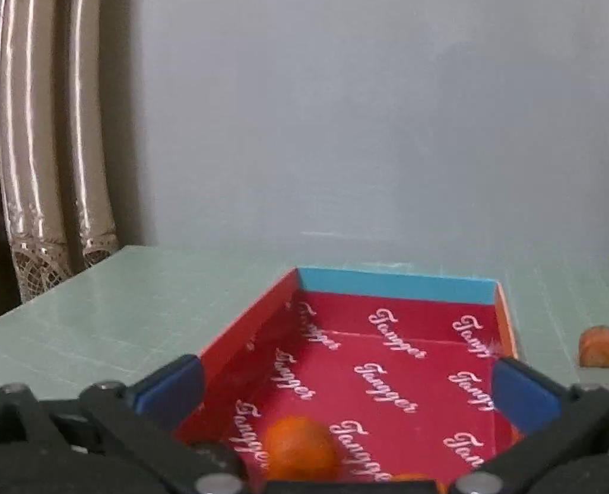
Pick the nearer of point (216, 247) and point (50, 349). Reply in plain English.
Of point (216, 247) and point (50, 349), nearest the camera position is point (50, 349).

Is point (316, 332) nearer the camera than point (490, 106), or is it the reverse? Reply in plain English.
From the camera's viewpoint, the closer of point (316, 332) and point (490, 106) is point (316, 332).

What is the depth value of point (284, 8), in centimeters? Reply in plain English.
Point (284, 8) is at a depth of 53.6cm.

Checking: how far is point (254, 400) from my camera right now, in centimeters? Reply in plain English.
Point (254, 400) has a depth from the camera of 28.0cm.

